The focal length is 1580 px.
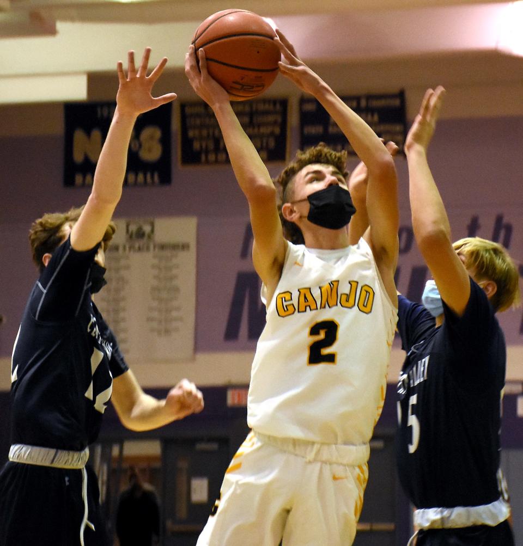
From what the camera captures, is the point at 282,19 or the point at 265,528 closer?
the point at 265,528

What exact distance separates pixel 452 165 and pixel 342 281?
975cm

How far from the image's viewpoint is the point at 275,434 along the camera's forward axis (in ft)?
17.2

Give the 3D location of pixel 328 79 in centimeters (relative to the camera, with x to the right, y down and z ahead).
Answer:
(66, -191, 1560)

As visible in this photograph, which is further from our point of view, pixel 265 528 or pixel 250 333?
pixel 250 333

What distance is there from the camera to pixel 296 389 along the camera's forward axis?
5.30 metres

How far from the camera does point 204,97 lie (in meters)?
6.00

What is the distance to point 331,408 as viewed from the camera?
5238mm

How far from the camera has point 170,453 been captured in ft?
47.5

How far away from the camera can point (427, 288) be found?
651 cm

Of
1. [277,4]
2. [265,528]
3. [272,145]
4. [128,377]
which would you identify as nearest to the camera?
[265,528]

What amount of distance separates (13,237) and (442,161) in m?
4.36

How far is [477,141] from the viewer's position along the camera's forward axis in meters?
15.1

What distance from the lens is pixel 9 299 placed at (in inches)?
620

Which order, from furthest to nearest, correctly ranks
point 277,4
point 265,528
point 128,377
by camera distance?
point 277,4, point 128,377, point 265,528

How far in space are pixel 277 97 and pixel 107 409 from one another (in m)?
3.50

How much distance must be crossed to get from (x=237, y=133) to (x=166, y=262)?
993cm

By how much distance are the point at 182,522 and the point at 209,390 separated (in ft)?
4.52

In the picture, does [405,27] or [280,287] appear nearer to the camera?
[280,287]

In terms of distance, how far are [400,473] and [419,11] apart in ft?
26.3

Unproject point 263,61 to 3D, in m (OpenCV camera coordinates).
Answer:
(0.01, -0.83, 6.21)

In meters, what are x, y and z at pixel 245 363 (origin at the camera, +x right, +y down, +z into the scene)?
(-0.15, 0.86, 14.98)

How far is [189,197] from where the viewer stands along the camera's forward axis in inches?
621
